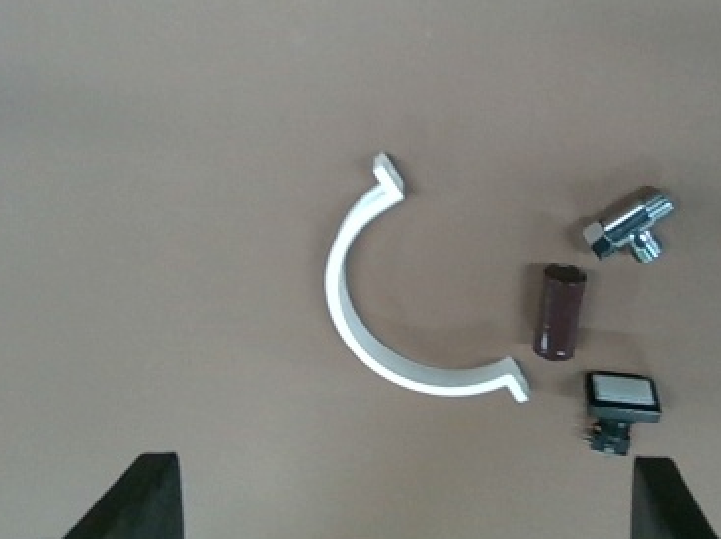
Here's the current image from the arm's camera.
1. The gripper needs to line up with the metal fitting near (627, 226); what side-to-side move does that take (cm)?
12.1 centimeters to the right
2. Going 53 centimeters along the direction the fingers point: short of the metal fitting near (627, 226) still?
no
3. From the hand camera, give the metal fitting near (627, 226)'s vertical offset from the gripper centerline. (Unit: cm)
2.3 centimeters up
